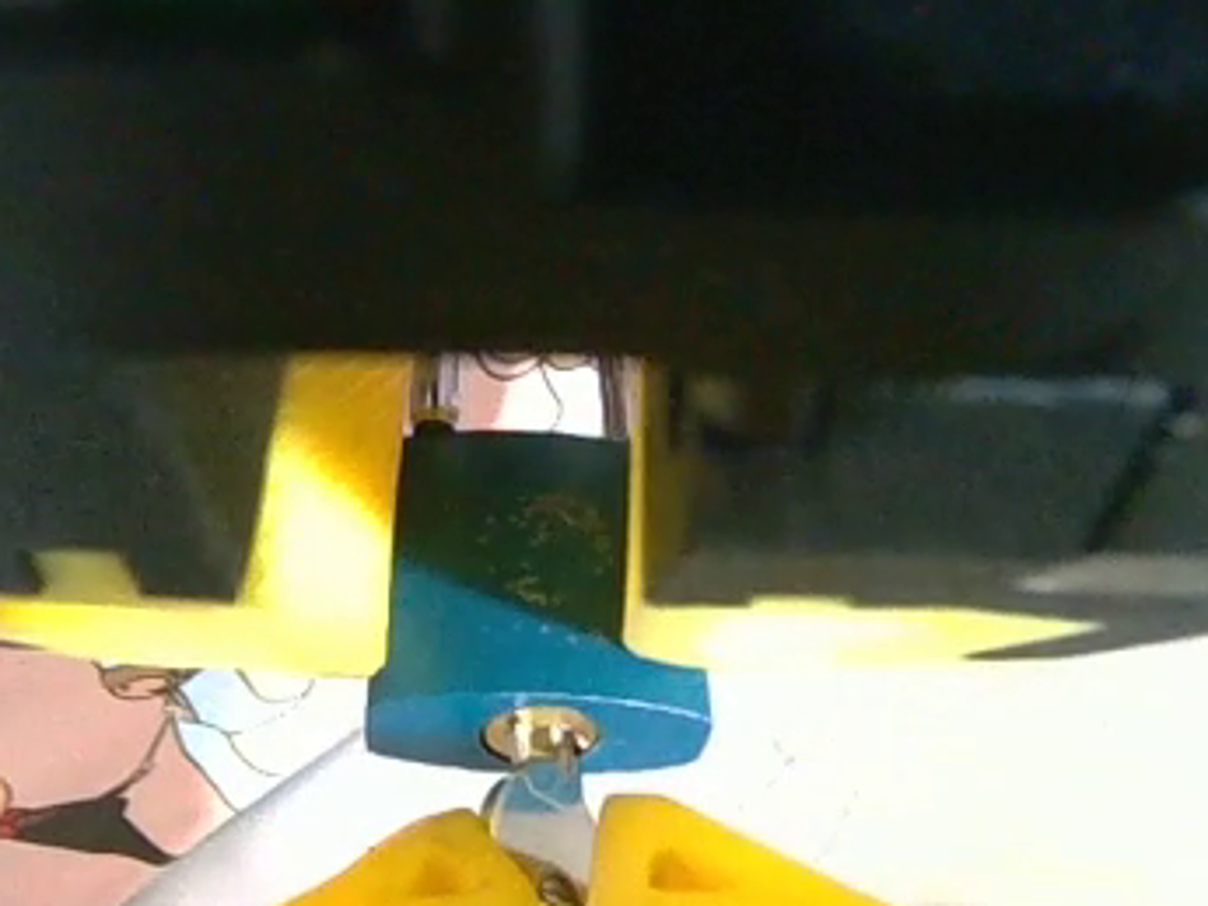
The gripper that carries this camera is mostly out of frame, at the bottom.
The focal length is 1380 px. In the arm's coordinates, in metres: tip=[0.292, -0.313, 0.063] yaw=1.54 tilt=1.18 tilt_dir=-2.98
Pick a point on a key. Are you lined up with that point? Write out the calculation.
Key: at (547, 802)
Spot straight below the gripper: (581, 880)
Error right in the picture ~ 0.003 m
Error up in the picture ~ 0.002 m
Picture right, in the arm's axes = (cos(yaw), sin(yaw)) = (cos(1.54), sin(1.54)) = (0.031, 1.000)
Picture up, in the arm's axes = (-sin(yaw), cos(yaw)) = (-1.000, 0.031)
Move = error right * picture right + error up * picture up = 0.003 * (0.031, 1.000) + 0.002 * (-1.000, 0.031) = (-0.002, 0.003) m
New position = tip + move = (0.292, -0.313) + (-0.002, 0.003) = (0.290, -0.310) m
Distance to move = sqrt((-0.002)**2 + 0.003**2) = 0.004 m
Lined up (within 0.02 m)? 0.004 < 0.02, so yes
